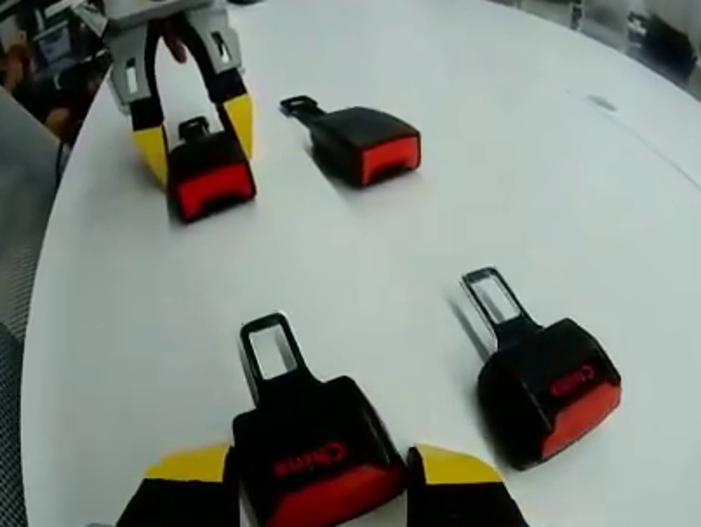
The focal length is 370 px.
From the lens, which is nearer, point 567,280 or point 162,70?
point 567,280

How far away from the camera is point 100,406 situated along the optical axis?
130mm

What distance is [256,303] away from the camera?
0.558ft

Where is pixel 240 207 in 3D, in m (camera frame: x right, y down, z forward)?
(-0.067, -0.035, 0.220)

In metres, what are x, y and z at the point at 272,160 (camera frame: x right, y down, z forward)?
(-0.055, -0.075, 0.257)

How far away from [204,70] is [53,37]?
2312 mm

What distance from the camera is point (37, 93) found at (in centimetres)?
126.9

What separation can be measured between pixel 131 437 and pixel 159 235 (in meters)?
0.13

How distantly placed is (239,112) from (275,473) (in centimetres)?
22.8

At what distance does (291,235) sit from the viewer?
201 mm

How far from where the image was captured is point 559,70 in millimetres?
455

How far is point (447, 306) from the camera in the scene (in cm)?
16.7

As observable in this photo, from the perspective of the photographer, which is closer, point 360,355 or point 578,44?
point 360,355

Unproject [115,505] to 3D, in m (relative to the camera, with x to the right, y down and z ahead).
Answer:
(-0.091, 0.095, 0.100)

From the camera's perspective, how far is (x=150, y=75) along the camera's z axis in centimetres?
21.0

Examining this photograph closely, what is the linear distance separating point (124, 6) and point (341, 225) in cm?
20.2

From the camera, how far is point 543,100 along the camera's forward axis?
355mm

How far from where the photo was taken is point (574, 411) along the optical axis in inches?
4.07

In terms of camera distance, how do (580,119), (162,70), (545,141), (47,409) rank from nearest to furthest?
(47,409), (545,141), (580,119), (162,70)

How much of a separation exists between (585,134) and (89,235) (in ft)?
1.46

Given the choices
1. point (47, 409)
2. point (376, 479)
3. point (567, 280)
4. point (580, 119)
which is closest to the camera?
point (376, 479)

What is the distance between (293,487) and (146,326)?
11.4 centimetres

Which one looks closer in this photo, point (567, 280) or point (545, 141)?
point (567, 280)
